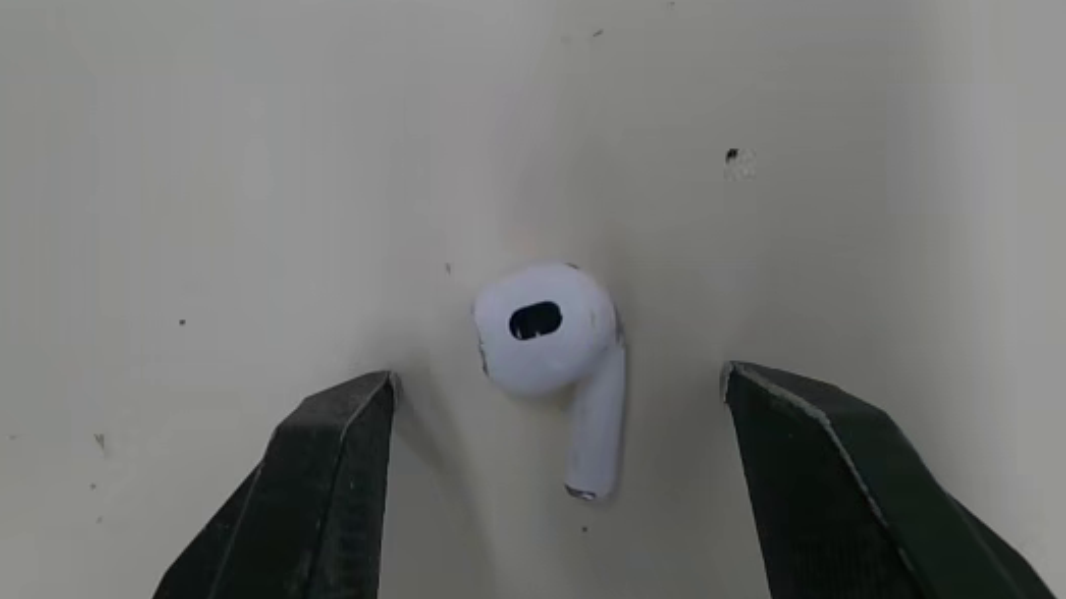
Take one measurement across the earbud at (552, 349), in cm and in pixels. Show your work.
Physical size ~ 3.1 cm
Edges: (528, 267), (597, 497)
Size in pixels = sqrt((597 - 528)**2 + (497 - 267)**2) = 240 px
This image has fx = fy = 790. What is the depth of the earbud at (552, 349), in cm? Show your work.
Depth = focal length * physical size / size in pixels = 790 * 3.1 / 240 = 10.2 cm
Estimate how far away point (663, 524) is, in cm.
10.6
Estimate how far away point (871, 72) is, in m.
0.097
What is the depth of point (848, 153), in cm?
9.8
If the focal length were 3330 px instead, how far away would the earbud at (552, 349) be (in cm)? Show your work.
Depth = focal length * physical size / size in pixels = 3330 * 3.1 / 240 = 43.0 cm
